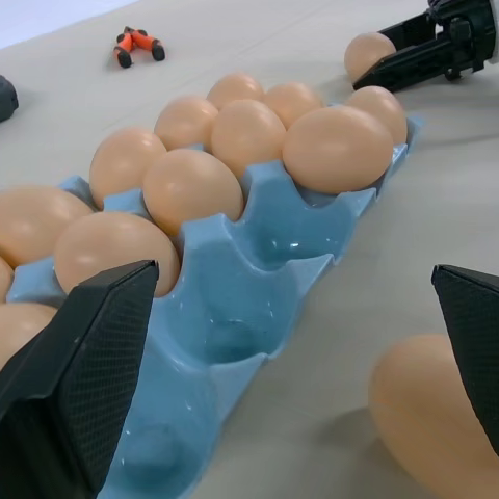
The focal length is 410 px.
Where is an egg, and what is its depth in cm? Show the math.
Position in the image: (338, 150)
Edges: (284, 158), (392, 140)
Apparent span = sqrt((392 - 284)^2 + (158 - 140)^2) = 109 px
Real span: about 4.9 cm
Depth = focal length * real span / apparent span = 410 * 4.9 / 109 = 18.4 cm
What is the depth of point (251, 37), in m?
0.470
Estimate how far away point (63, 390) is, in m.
0.057
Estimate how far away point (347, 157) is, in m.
0.177
